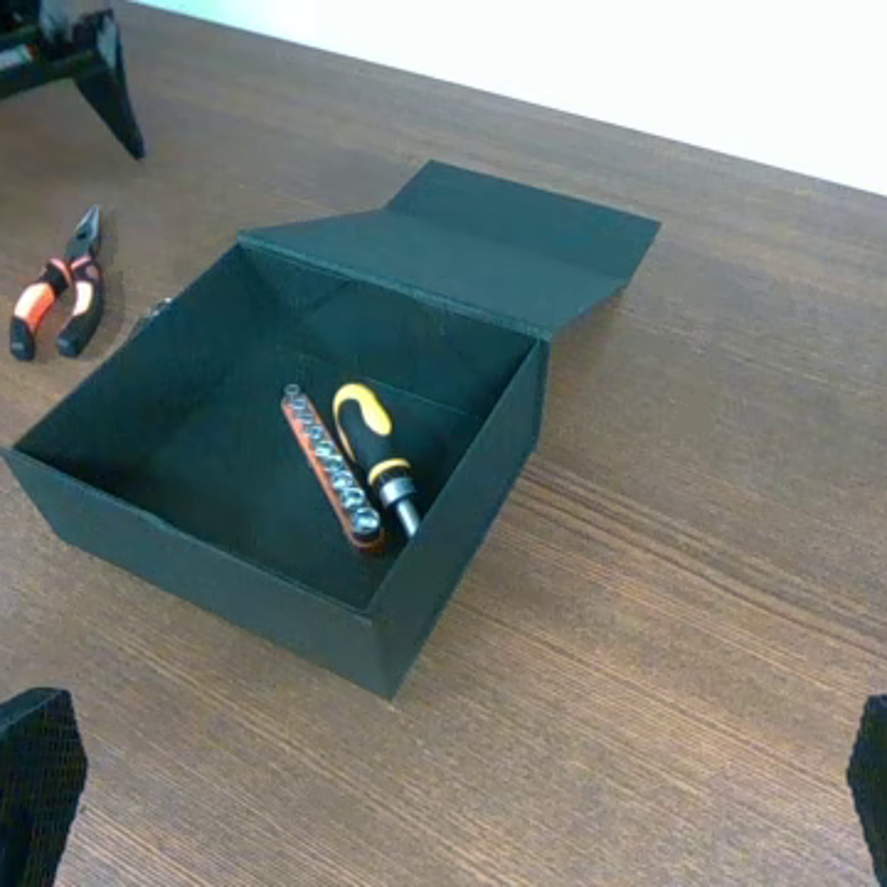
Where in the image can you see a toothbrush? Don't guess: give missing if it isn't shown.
missing

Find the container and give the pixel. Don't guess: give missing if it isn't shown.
(215, 555)

